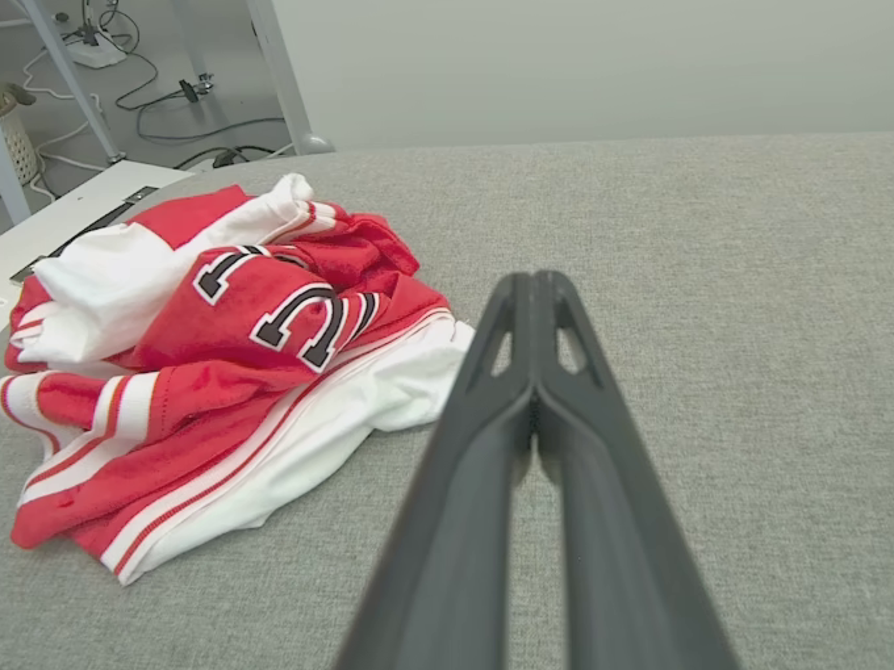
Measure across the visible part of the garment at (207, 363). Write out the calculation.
Physical size ≈ 17.2 cm
Edge pixels: (41, 438), (413, 272)
Apparent size = √((413 - 41)² + (438 - 272)²) = 407 px
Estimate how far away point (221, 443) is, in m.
0.249
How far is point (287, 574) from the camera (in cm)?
22.6
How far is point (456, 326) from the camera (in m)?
0.286
